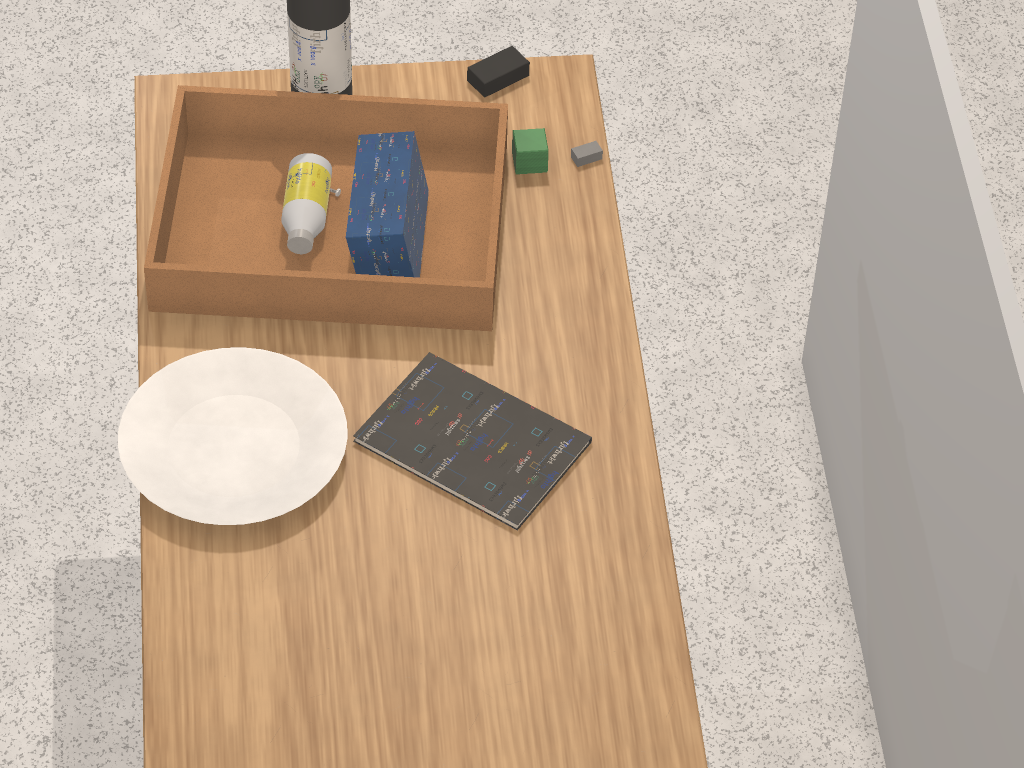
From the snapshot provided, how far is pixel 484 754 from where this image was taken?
2.982 metres

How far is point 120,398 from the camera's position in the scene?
13.469 feet

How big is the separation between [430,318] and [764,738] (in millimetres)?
800

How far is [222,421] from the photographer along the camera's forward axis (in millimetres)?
3254

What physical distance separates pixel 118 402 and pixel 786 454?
0.946 meters

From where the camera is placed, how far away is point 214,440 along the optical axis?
3236 mm

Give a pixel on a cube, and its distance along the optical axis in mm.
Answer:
(530, 151), 3492 mm

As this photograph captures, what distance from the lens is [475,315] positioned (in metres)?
3.336

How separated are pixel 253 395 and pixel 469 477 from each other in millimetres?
273

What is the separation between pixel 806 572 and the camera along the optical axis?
3.936 m

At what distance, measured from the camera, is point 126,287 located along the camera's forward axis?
4.242m

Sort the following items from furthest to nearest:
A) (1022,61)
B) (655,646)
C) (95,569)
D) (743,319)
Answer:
(1022,61), (743,319), (95,569), (655,646)

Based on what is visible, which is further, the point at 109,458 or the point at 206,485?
the point at 109,458

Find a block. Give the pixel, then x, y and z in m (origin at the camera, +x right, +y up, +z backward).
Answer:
(586, 153), at (0.091, 0.281, -3.525)

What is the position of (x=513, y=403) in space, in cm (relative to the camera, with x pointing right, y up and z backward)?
(0.2, -2.2, -327.3)

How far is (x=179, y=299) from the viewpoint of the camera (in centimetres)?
334.4

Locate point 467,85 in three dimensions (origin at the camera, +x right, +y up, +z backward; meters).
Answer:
(-0.056, 0.373, -3.618)

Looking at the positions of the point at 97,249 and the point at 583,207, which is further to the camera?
the point at 97,249

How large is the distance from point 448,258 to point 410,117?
19.8 centimetres
